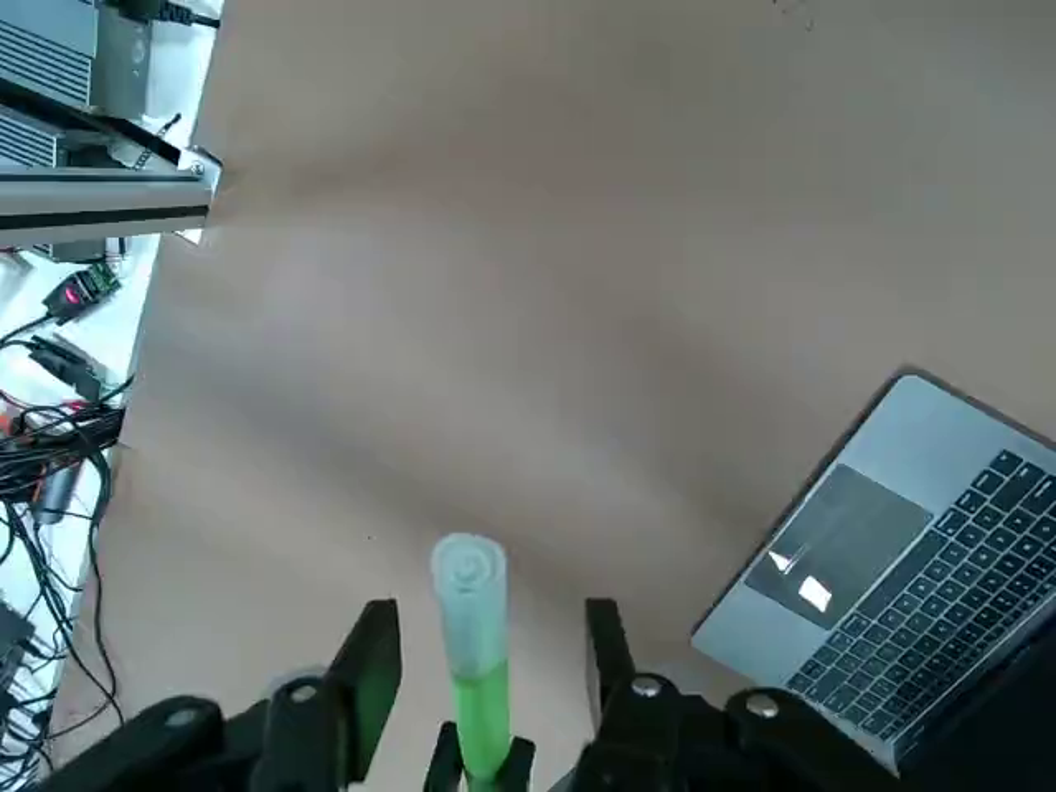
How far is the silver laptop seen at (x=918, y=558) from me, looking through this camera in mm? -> 515
